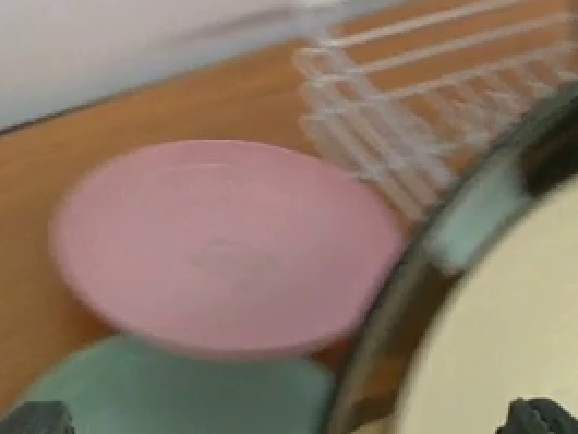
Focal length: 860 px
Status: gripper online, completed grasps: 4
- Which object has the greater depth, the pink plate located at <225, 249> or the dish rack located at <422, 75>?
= dish rack
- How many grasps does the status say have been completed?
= 4 grasps
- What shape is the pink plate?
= The pink plate is round.
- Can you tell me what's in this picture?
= A blurry view of a wooden surface holding a pink plate, a pale green round item, a whitish wire-like rack and a large cream-coloured item beside a dark curved rim.
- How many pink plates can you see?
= There is one pink plate.
